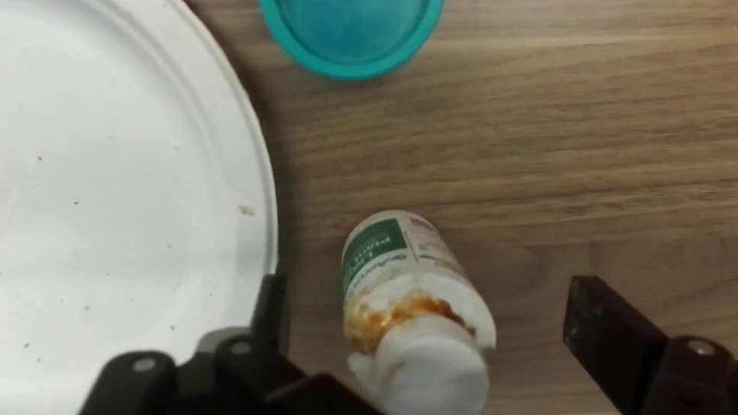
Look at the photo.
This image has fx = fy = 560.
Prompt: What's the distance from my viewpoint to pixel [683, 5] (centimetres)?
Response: around 21.2 centimetres

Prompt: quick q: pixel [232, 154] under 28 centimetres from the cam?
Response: yes

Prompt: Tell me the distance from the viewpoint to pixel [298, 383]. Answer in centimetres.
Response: around 9.6 centimetres

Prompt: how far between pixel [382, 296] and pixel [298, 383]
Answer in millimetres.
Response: around 57 millimetres

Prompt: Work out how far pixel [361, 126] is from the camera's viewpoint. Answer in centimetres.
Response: around 21.4 centimetres

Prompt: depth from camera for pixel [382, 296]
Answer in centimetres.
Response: around 15.1 centimetres

